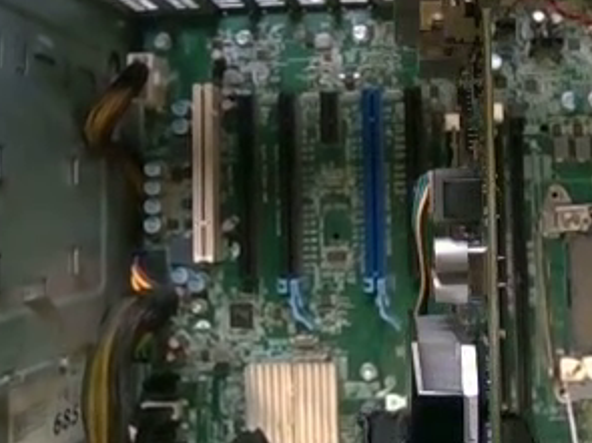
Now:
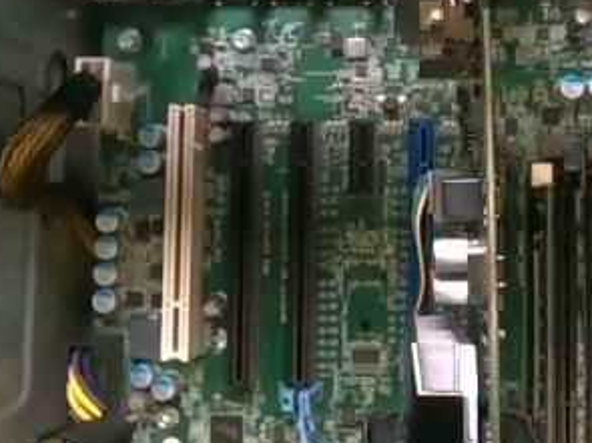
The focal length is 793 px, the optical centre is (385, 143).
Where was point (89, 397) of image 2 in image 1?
[147, 281]
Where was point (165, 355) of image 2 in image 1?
[197, 259]
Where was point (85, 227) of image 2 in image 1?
[136, 173]
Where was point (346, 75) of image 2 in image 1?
[316, 60]
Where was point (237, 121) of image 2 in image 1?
[241, 95]
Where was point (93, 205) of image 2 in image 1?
[141, 158]
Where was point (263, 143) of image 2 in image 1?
[260, 110]
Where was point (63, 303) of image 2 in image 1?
[124, 225]
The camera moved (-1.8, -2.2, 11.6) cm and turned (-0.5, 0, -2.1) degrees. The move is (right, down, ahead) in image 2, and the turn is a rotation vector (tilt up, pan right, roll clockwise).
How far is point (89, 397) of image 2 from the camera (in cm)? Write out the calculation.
In image 1: (147, 281)
Lens distortion: small
With the camera's turn undone = (147, 281) rotated by (0.5, 0, 2.1) degrees = (143, 265)
Disparity in y = 265 - 397 = -132 px
Pixels from centre = 265 - 143 = 122 px
Depth = (focal length × move down - pixels from centre × move ahead) / disparity = (793 × (-2.2) - 122 × 11.6) / (-132) = (-1744.6 - 1415.2) / (-132) = -3159.8 / (-132) = 23.9 cm
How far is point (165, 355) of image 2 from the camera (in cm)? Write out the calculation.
In image 1: (197, 259)
Lens distortion: small
With the camera's turn undone = (197, 259) rotated by (0.5, 0, 2.1) degrees = (193, 245)
Disparity in y = 245 - 355 = -110 px
Pixels from centre = 245 - 143 = 102 px
Depth = (focal length × move down - pixels from centre × move ahead) / disparity = (793 × (-2.2) - 102 × 11.6) / (-110) = (-1744.6 - 1183.2) / (-110) = -2927.8 / (-110) = 26.6 cm
